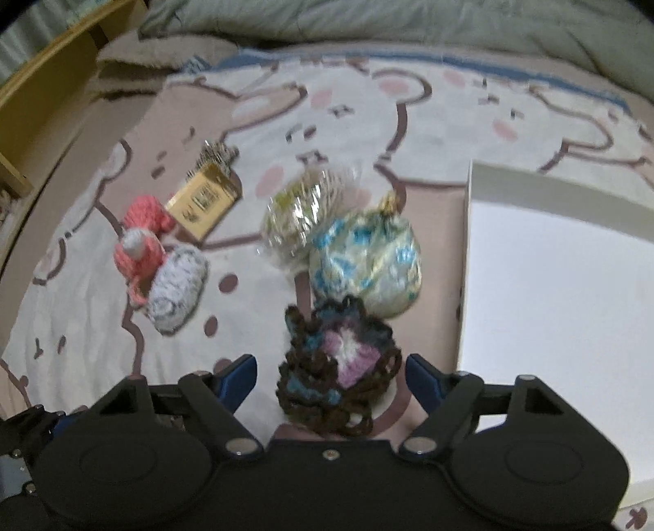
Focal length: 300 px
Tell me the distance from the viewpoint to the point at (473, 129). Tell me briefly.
It's roughly 31.4 cm from the lens.

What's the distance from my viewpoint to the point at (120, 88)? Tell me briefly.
About 54.5 cm.

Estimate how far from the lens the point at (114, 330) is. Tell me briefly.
Somewhere near 26.9 cm.

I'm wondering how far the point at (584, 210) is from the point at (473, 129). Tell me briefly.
roughly 16.9 cm

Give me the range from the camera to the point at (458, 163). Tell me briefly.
Approximately 29.4 cm.

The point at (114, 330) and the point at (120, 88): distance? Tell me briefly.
73.1 cm or so.

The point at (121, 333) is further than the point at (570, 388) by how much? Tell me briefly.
Roughly 9.0 cm farther from the camera.

